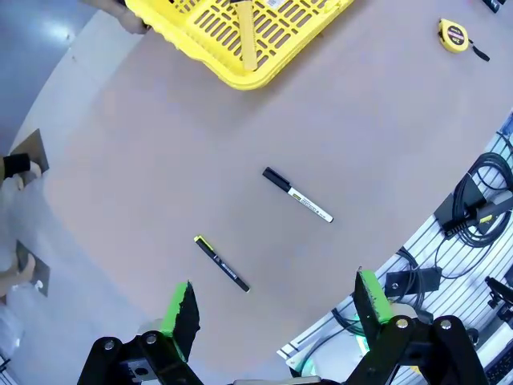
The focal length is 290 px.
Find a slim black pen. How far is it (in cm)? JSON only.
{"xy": [223, 264], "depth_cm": 50.2}
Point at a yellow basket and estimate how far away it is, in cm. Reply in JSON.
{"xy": [281, 32], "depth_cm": 42.2}
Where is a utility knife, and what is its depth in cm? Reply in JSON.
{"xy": [246, 40], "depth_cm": 41.7}
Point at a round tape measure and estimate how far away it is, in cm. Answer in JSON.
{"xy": [454, 35], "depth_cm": 37.7}
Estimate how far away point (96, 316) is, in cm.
160.5
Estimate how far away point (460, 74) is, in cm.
40.9
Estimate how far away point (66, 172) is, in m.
0.501
